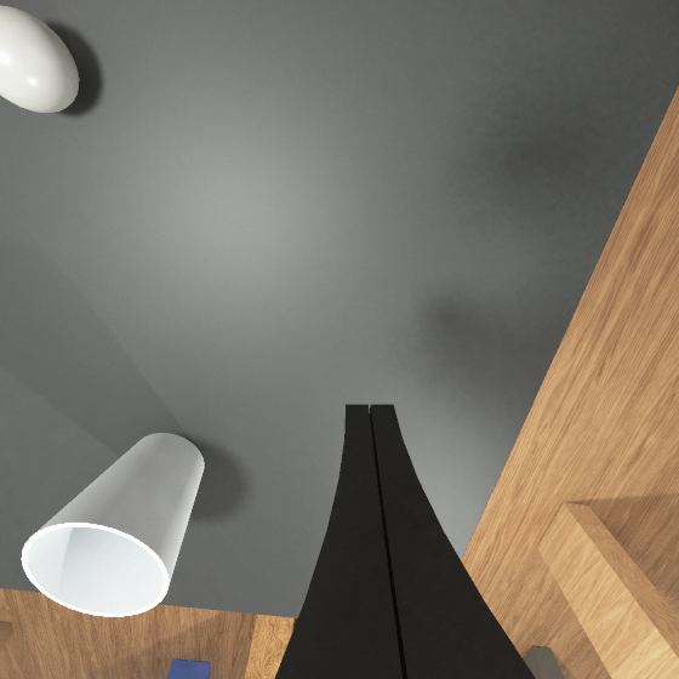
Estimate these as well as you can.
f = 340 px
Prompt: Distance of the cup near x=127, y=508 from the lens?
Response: 19.8 cm

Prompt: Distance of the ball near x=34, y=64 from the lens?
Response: 15.3 cm

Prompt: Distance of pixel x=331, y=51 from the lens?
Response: 17.9 cm

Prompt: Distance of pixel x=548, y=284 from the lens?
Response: 22.7 cm

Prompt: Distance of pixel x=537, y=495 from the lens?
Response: 117.4 cm

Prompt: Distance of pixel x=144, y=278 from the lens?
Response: 22.4 cm

